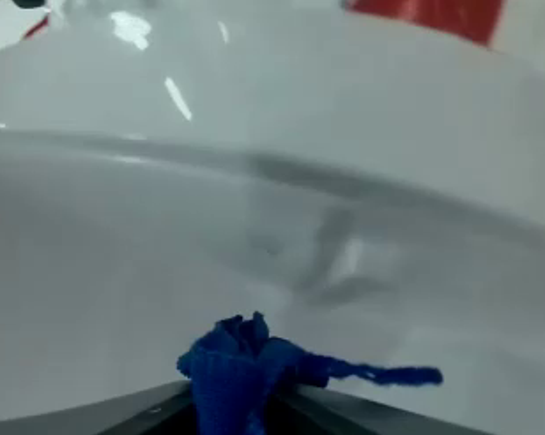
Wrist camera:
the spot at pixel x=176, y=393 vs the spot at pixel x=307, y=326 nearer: spot at pixel x=176, y=393
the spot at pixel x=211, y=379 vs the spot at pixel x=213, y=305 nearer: spot at pixel x=211, y=379
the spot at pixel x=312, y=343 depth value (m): 0.179
